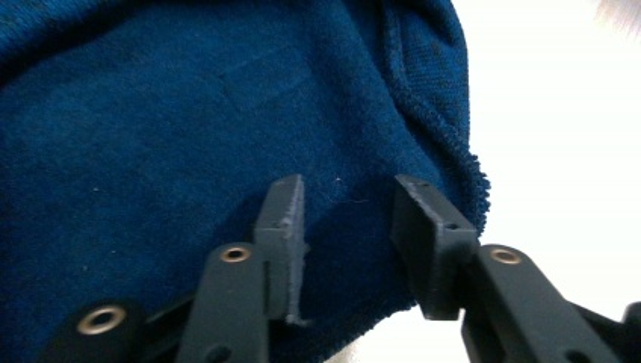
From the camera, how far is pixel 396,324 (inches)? 4.5 inches
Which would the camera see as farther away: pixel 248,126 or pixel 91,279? Pixel 248,126
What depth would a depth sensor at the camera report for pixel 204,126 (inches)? 4.1 inches
